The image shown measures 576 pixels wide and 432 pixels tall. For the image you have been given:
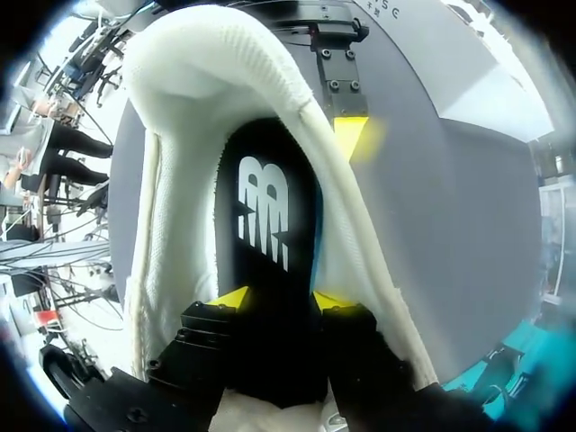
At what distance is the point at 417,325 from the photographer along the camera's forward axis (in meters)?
0.11

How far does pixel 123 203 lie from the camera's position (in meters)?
0.16

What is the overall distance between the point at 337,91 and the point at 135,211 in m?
0.21

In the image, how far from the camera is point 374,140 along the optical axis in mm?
124

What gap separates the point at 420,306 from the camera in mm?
114

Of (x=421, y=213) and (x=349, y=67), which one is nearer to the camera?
(x=349, y=67)

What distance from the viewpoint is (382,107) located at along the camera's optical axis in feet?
0.41

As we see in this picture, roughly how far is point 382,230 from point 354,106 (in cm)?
8.5

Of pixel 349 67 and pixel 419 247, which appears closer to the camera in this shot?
pixel 349 67

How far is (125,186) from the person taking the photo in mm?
161

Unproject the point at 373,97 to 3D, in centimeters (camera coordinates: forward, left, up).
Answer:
(12.5, -7.8, 10.3)

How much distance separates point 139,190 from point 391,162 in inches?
9.24

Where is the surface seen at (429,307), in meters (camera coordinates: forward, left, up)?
(0.112, -0.126, -0.076)

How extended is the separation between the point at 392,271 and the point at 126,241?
0.846 ft

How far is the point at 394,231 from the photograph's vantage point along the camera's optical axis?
12.0cm

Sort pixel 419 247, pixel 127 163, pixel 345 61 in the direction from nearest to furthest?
1. pixel 345 61
2. pixel 419 247
3. pixel 127 163

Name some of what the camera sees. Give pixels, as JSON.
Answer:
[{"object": "black foam insole", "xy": [265, 216]}]

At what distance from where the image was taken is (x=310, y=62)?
134 millimetres
